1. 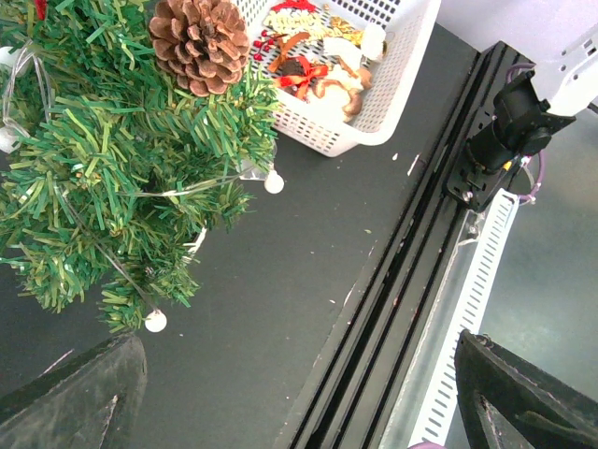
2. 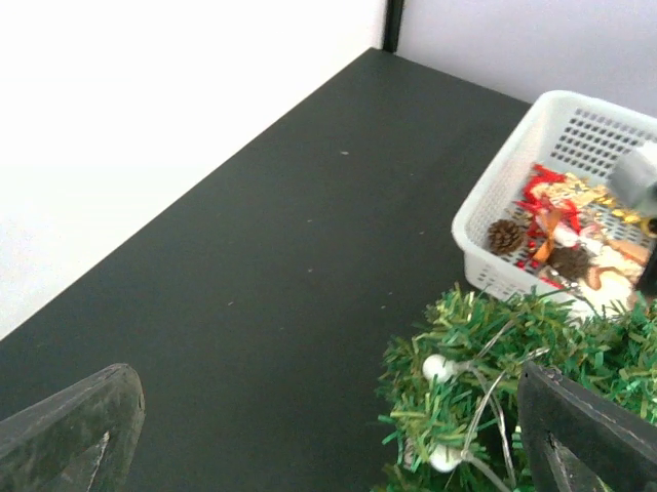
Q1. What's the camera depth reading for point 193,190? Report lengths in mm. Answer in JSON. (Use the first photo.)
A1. {"answer_mm": 197}

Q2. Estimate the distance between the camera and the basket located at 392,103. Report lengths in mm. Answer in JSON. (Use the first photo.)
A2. {"answer_mm": 433}

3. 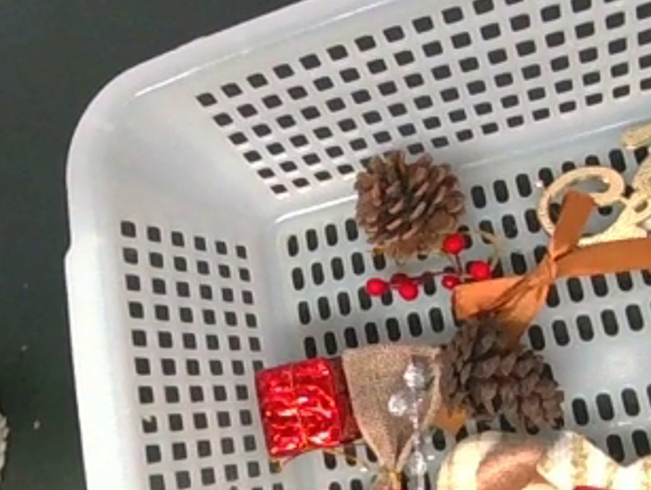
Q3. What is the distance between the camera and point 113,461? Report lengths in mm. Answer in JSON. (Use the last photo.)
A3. {"answer_mm": 273}

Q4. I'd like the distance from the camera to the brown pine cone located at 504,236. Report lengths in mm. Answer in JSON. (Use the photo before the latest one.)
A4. {"answer_mm": 501}

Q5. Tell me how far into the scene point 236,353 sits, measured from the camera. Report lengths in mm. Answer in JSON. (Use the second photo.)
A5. {"answer_mm": 451}

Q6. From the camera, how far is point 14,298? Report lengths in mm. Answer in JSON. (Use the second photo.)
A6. {"answer_mm": 449}

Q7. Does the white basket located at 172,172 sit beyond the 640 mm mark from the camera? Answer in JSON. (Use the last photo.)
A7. {"answer": false}

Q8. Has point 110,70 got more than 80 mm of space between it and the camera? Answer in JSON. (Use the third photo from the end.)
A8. {"answer": true}

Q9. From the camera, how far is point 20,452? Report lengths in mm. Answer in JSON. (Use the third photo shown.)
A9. {"answer_mm": 406}

